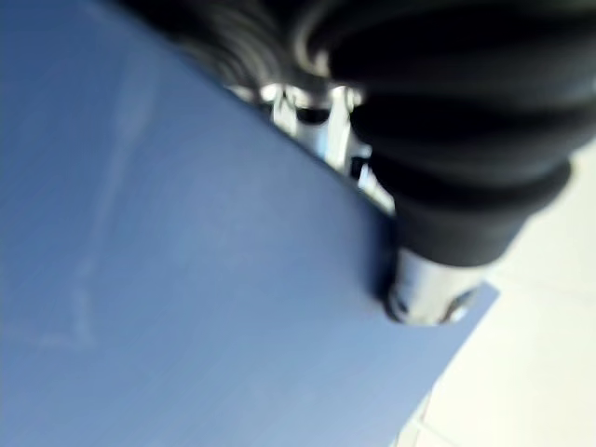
Operator: Of the two, the spot at (41, 424) and the spot at (327, 423), which is closest to the camera? Answer in a sentence.
Robot: Comparing the spot at (41, 424) and the spot at (327, 423), the smaller distance from the camera belongs to the spot at (41, 424).
Operator: Has the spot at (11, 332) got more than 4 cm of space between it and the camera? True or false?
Robot: True.
Operator: What is the Euclidean distance between the spot at (327, 423) and the spot at (11, 332)? Answer in a sentence.
Robot: distance from the spot at (327, 423) to the spot at (11, 332) is roughly 10.5 cm
